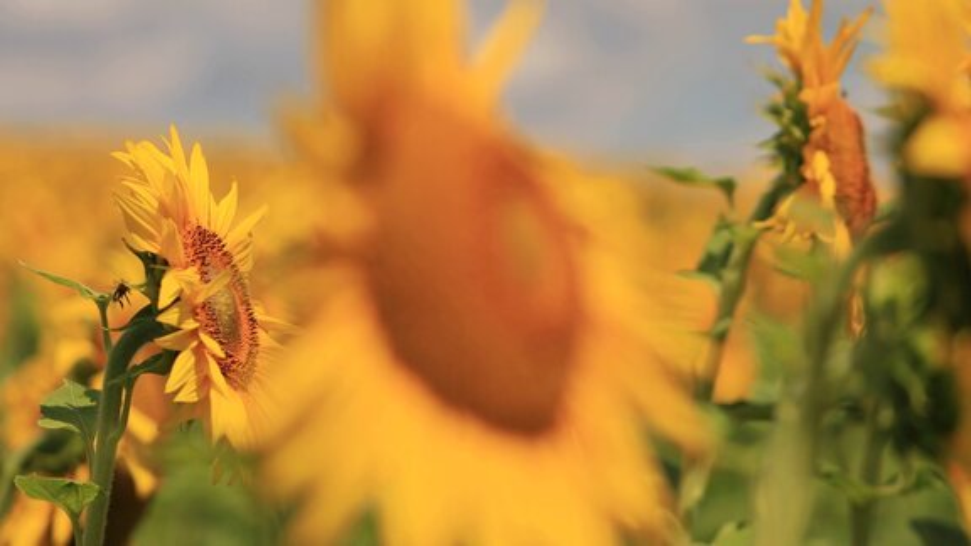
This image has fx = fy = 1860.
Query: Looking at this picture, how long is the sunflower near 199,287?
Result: approx. 18.0 cm
